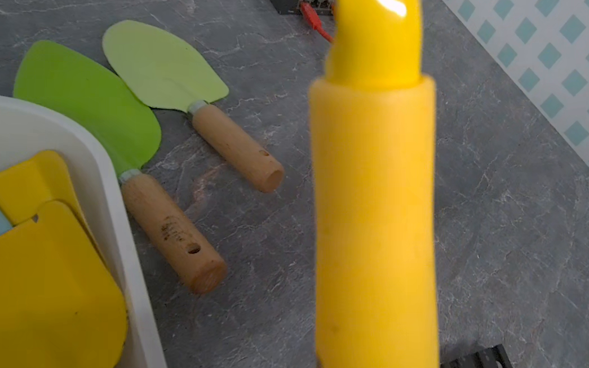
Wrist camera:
[INFO] viewer distance to the spot at pixel <521, 3>: 0.59 m
[INFO] the spot at pixel <1, 103> observed depth: 0.20 m
[INFO] the spot at pixel <568, 12> depth estimate: 0.53 m
